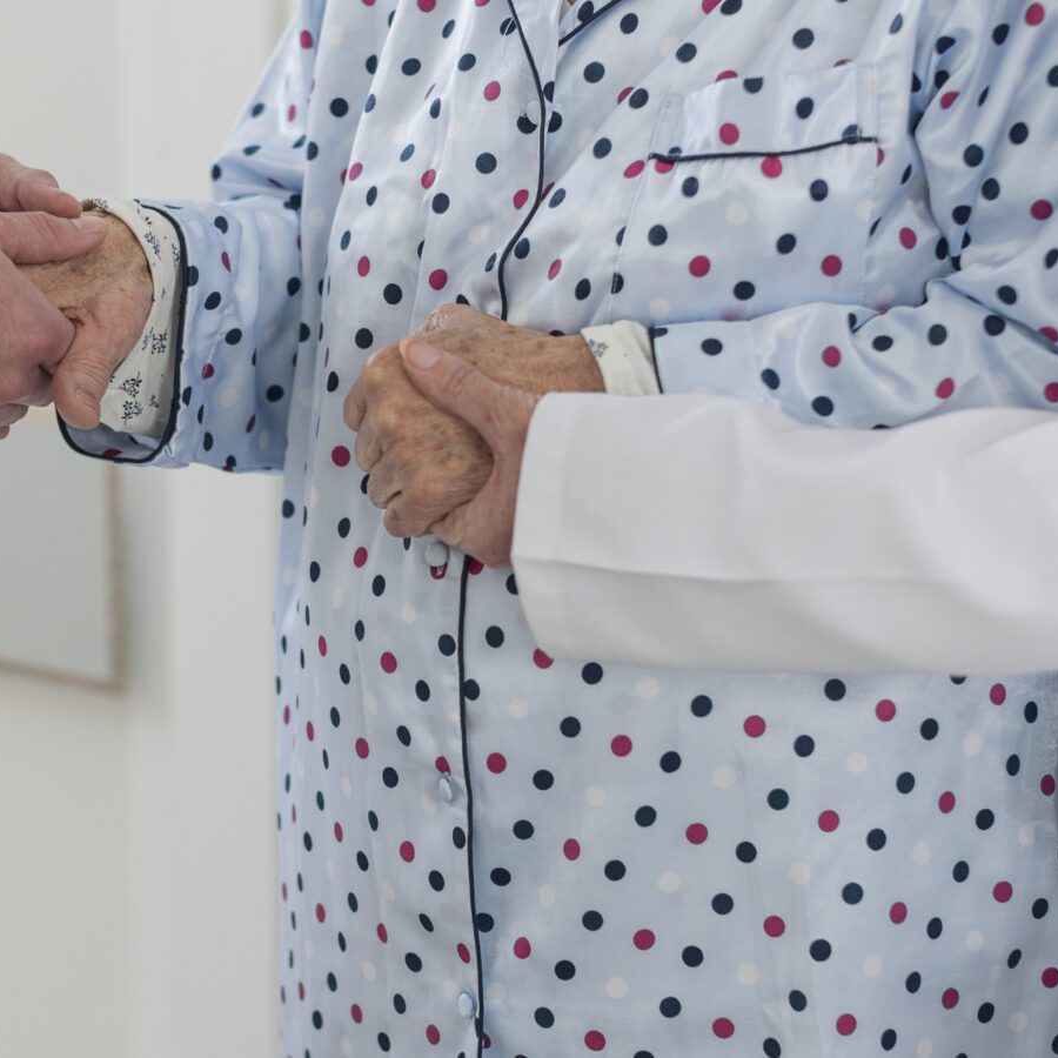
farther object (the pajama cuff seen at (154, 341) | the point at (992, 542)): The pajama cuff seen at (154, 341).
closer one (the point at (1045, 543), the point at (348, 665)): The point at (1045, 543).
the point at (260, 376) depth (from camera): 110.0 centimeters.
